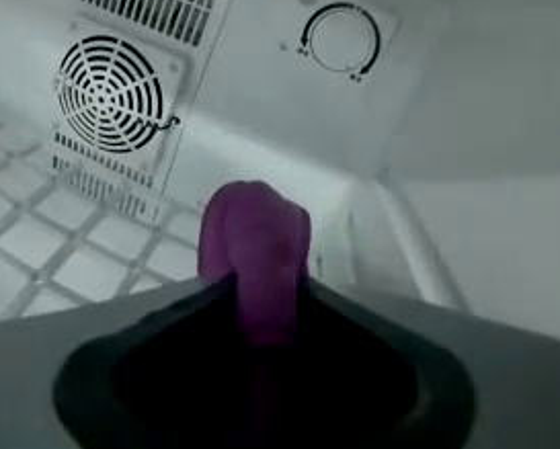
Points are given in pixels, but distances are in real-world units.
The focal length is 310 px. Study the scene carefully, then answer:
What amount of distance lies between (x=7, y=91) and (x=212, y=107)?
0.550ft

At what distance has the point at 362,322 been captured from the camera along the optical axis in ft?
0.28

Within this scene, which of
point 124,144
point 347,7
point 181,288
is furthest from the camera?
point 124,144

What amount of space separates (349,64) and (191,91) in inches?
3.68

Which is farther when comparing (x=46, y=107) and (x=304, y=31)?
(x=46, y=107)

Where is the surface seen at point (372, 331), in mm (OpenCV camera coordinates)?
(23, 28, 80)

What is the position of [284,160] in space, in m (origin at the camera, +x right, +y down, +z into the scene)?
(0.003, -0.039, 0.190)

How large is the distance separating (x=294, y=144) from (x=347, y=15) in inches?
3.20

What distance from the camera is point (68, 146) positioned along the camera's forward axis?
7.77 inches

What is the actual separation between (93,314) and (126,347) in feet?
0.07

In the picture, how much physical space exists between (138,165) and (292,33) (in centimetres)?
12.8

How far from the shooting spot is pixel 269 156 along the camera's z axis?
0.19 m

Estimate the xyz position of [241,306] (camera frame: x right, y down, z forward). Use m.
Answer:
(-0.013, 0.028, 0.109)

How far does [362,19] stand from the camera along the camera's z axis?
0.14m

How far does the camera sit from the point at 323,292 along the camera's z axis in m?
0.11

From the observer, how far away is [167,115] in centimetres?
16.6

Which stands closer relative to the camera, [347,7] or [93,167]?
[347,7]

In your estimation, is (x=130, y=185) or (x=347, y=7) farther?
(x=130, y=185)

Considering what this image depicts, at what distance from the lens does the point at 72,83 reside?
0.506 feet

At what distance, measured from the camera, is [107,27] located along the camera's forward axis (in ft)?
0.46

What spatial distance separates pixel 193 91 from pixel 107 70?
0.05 meters

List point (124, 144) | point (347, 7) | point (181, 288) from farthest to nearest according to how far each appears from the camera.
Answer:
point (124, 144) > point (347, 7) > point (181, 288)

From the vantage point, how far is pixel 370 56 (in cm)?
14.7
